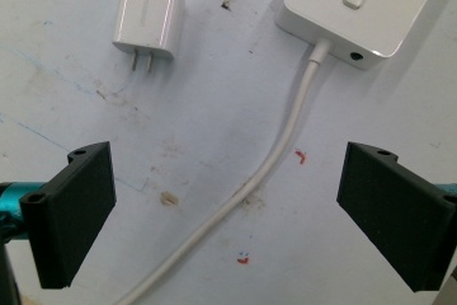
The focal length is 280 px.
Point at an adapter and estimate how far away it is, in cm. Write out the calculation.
Position in the image: (146, 28)
Edges: (114, 35), (179, 35)
Size in the image = 179 - 114 = 65 px
Physical size ≈ 4.9 cm
Depth = focal length · physical size / size in the image = 280 · 4.9 / 65 = 21.1 cm
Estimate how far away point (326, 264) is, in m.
0.222
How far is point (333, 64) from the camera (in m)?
0.217
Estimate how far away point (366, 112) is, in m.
0.216
